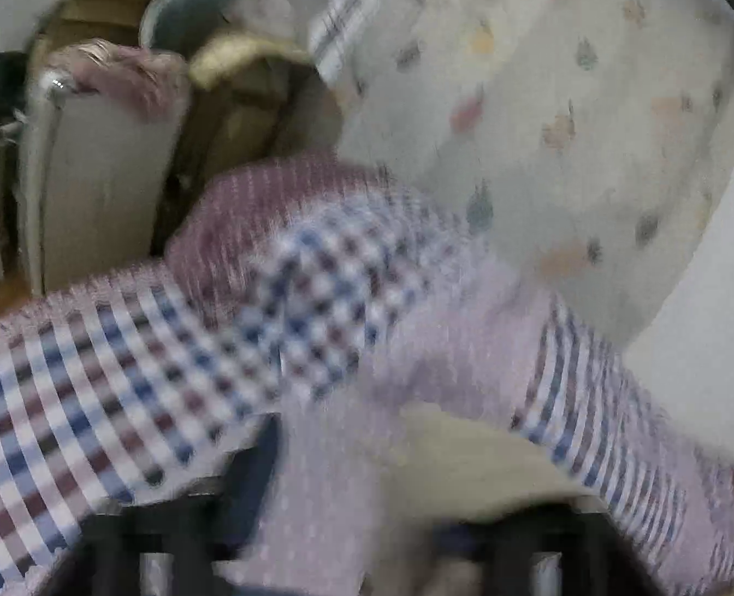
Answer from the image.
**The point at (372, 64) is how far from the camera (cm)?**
82 centimeters

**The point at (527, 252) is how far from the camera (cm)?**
81 centimeters

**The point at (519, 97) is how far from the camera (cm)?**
70 centimeters

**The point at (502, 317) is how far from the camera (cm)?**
52 centimeters

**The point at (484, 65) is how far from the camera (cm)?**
70 centimeters

